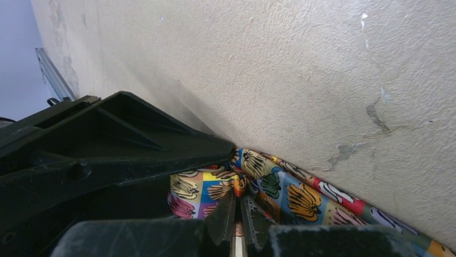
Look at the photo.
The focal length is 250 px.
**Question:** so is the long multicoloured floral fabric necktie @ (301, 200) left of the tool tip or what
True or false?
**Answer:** false

